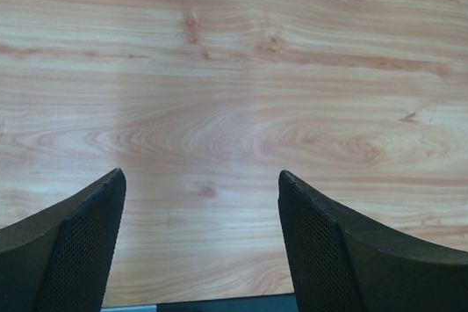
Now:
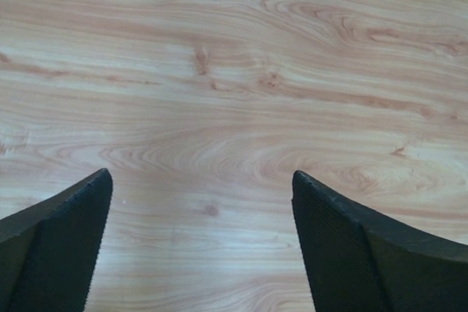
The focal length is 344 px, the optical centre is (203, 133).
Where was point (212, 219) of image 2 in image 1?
[209, 200]
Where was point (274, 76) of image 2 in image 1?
[274, 41]
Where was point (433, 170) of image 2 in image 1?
[446, 135]
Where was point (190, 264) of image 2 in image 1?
[188, 246]
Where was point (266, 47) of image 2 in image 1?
[265, 6]
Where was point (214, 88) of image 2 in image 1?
[207, 58]
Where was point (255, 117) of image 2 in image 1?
[254, 88]
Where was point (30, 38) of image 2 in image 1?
out of view
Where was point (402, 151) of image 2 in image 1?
[414, 117]
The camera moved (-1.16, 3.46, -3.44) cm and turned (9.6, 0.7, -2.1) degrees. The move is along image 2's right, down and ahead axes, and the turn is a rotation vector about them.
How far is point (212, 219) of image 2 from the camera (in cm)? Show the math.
Match in image 1: (209, 200)
Lens distortion: small
Corrected for the turn = (209, 200) rotated by (-9.6, -0.7, 2.1) degrees = (201, 263)
Disparity in y = 263 - 219 = 44 px
Pixels from centre = 263 - 133 = 130 px
Depth = (focal length * move down - pixels from centre * move ahead) / disparity = (344 * 3.46 - 130 * (-3.44)) / 44 = (1190.24 - (-447.2)) / 44 = 1637.44 / 44 = 37.2 cm
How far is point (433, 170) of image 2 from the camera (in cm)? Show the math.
Match in image 1: (446, 135)
Lens distortion: small
Corrected for the turn = (446, 135) rotated by (-9.6, -0.7, 2.1) degrees = (443, 202)
Disparity in y = 202 - 170 = 32 px
Pixels from centre = 202 - 133 = 69 px
Depth = (focal length * move down - pixels from centre * move ahead) / disparity = (344 * 3.46 - 69 * (-3.44)) / 32 = (1190.24 - (-237.36)) / 32 = 1427.6 / 32 = 44.6 cm
